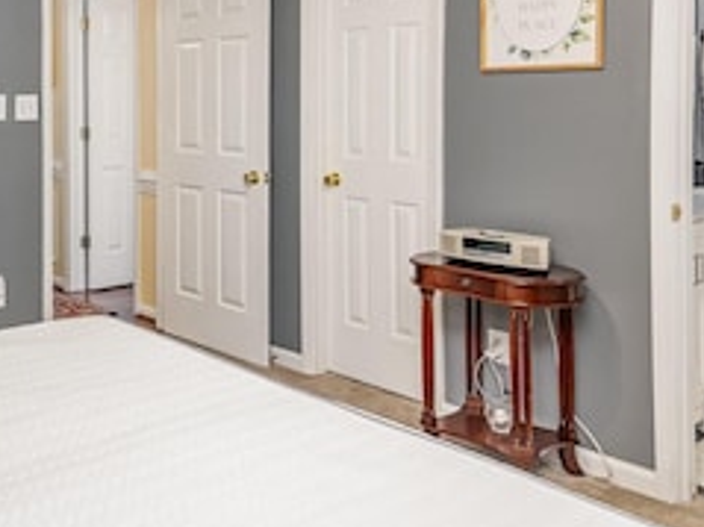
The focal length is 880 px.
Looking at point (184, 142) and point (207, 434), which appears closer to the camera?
point (207, 434)

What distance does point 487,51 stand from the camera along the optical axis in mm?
3550

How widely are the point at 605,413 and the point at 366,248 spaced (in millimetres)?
1187

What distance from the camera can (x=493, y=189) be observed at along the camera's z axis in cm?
363

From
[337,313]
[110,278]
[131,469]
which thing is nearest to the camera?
[131,469]

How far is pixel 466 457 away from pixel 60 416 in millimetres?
780

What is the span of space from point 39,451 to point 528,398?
85.4 inches

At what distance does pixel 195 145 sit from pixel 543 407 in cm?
214

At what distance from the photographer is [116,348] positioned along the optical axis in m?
2.24

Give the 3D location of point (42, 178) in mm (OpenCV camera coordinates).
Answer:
(-1497, -409, 4078)

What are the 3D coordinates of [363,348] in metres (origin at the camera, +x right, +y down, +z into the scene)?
(0.02, 0.38, 4.20)

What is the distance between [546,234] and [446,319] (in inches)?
23.0

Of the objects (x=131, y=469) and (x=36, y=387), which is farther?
(x=36, y=387)

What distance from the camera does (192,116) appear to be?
4.61 metres

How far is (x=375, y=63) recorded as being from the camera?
3961 millimetres

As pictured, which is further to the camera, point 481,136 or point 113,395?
point 481,136

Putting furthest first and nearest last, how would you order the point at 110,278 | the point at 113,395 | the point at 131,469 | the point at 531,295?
1. the point at 110,278
2. the point at 531,295
3. the point at 113,395
4. the point at 131,469

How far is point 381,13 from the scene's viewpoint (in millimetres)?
3905

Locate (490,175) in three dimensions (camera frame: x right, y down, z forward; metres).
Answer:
(0.50, -0.35, 3.63)

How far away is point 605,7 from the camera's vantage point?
324 centimetres

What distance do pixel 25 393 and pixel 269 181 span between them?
8.52ft

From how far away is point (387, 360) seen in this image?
4.12 metres

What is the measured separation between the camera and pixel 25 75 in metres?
3.93
